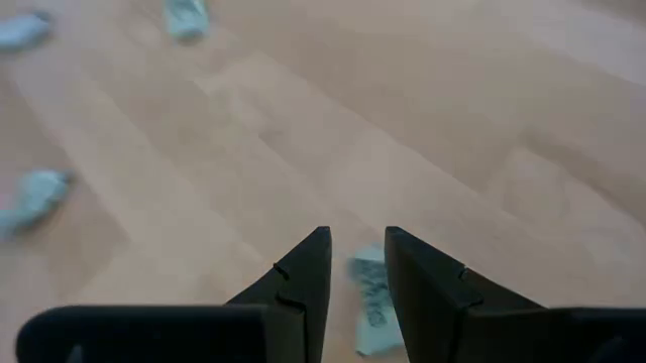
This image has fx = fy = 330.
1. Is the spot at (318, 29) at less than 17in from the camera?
yes
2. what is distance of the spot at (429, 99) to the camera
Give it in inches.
7.2in
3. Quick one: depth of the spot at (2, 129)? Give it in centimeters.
24.1cm
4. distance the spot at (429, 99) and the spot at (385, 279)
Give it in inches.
4.0in
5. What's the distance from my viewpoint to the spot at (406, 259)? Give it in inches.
3.3in
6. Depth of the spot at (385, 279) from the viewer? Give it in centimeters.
15.1cm
